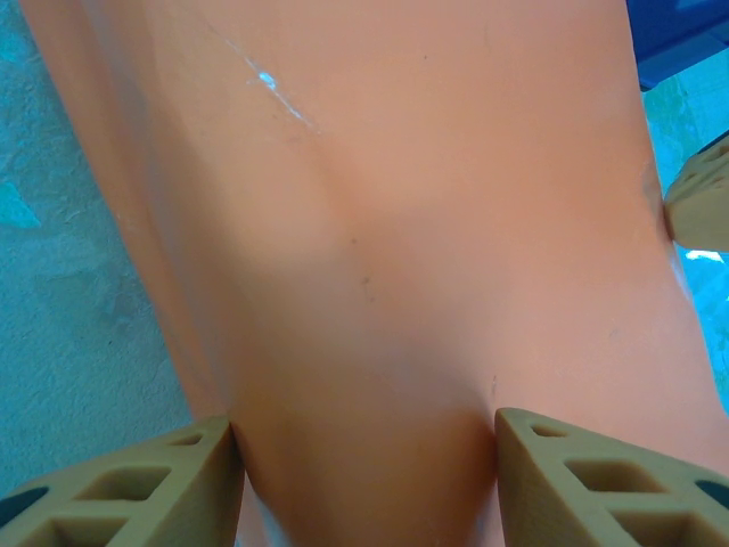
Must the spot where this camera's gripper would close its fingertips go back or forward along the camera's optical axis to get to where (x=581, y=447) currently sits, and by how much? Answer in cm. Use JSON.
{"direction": "back", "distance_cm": 2.1}

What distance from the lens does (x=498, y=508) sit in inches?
3.76

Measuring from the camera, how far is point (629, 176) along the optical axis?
0.151 meters

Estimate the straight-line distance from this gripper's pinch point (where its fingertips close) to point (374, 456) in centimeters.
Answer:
1.3

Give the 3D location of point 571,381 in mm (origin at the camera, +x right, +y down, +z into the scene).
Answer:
(60, 31, 125)

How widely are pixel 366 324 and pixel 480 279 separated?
0.124 feet

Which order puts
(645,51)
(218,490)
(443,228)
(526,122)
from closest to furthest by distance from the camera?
(218,490) < (443,228) < (526,122) < (645,51)

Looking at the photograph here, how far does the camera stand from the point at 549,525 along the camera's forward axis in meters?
0.067

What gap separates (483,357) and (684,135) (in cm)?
37.5

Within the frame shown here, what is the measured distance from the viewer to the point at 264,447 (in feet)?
0.264

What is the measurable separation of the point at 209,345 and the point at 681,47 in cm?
31.3

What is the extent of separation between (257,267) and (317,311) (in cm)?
1.3

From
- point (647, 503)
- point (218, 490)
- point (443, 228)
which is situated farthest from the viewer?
point (443, 228)

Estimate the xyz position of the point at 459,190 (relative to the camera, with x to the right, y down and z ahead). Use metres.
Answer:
(0.024, -0.019, 0.108)

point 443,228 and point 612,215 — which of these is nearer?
point 443,228

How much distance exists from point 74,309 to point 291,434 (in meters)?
0.067

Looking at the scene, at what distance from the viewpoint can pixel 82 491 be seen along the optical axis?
0.065 meters

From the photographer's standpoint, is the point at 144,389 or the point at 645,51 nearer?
the point at 144,389

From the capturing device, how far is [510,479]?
0.273 feet

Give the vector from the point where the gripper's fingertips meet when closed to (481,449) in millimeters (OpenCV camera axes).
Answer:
(25, 4, 0)

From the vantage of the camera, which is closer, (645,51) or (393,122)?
(393,122)

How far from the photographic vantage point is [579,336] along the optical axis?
0.422ft

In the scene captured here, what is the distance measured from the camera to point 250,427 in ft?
0.267

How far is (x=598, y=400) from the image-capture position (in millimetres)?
130

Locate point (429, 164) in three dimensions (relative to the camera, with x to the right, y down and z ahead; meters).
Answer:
(0.016, -0.025, 0.103)

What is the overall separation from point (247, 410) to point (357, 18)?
0.083m

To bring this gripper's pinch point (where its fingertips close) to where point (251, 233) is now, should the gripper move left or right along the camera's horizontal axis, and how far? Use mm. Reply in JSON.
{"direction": "left", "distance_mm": 20}
